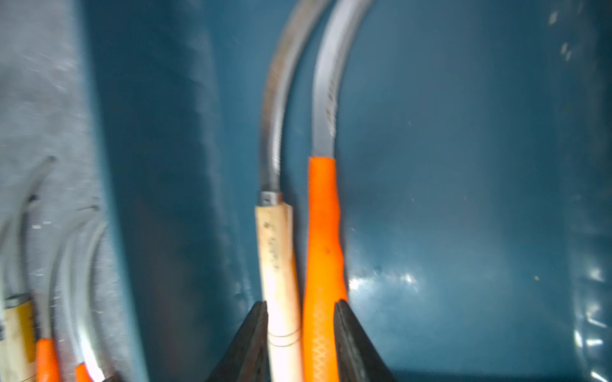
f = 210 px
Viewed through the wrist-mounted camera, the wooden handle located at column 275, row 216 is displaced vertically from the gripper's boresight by 1.5 cm up.
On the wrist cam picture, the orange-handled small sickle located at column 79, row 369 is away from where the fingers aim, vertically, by 16.8 cm down.
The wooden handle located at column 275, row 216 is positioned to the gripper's left.
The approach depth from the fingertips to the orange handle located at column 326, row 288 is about 2.8 cm.
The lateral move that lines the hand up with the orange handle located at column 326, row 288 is 1.4 cm to the right.
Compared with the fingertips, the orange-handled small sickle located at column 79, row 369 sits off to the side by 23.2 cm to the left.
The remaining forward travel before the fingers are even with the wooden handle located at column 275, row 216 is 5.0 cm.
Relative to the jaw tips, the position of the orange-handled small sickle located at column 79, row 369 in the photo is lower.
